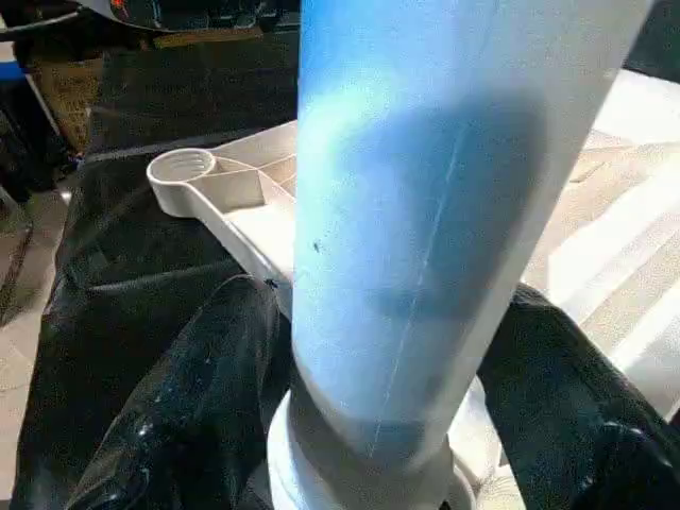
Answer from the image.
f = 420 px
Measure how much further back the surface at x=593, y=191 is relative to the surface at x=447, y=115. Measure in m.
0.298

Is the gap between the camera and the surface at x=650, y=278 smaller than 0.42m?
Yes

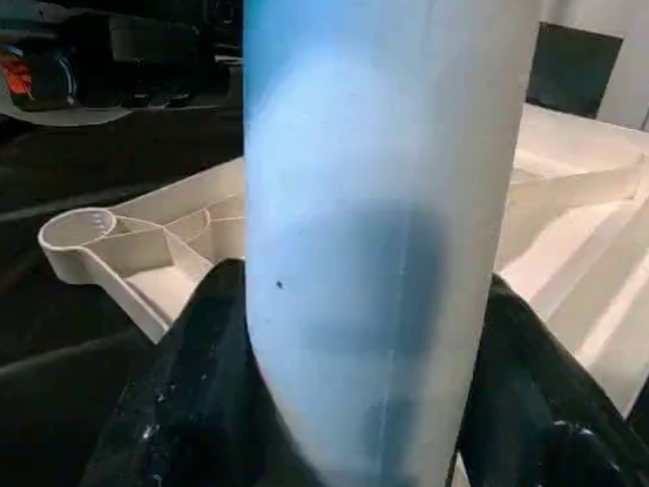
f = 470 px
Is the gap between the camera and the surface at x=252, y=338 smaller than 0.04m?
No

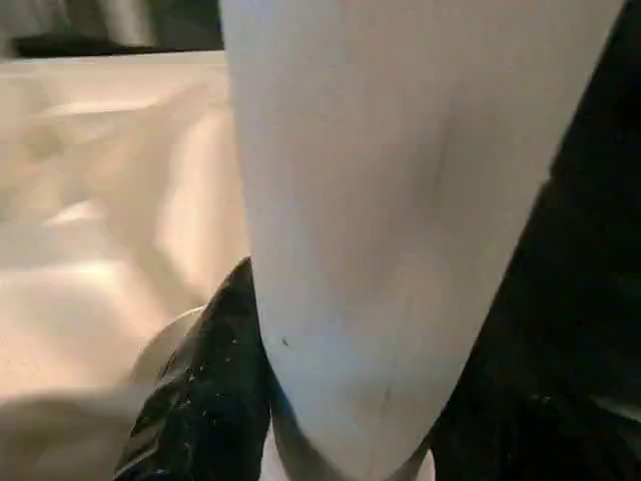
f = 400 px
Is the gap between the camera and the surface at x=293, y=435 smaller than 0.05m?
No

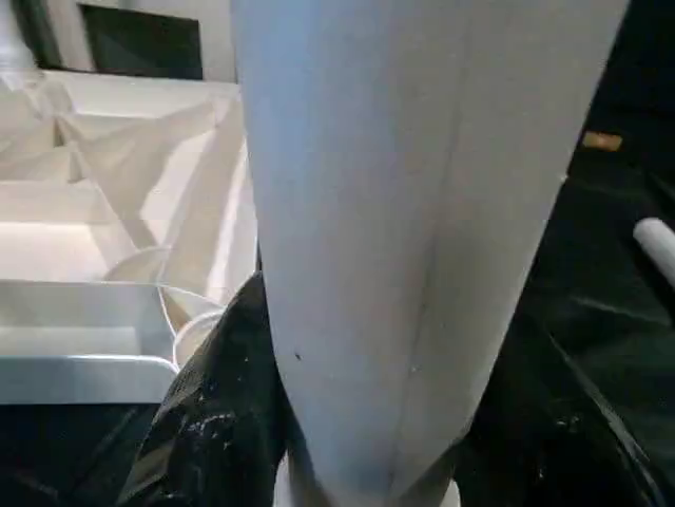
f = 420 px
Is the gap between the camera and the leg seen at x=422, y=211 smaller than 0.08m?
Yes

